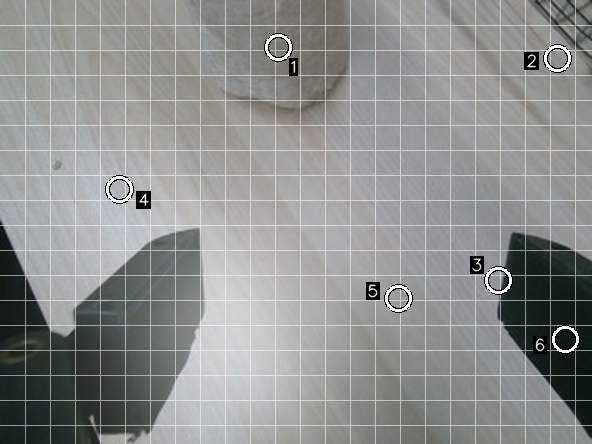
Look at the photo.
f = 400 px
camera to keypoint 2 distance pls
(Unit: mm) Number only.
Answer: 179
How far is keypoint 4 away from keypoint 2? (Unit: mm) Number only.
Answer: 207
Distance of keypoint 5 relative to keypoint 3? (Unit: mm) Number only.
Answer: 41
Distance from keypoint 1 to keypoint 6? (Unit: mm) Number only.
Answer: 123
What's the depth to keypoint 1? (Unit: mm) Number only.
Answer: 143
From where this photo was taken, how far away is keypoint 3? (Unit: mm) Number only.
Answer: 158
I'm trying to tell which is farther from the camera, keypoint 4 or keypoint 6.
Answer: keypoint 4
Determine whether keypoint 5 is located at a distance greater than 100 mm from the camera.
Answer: yes
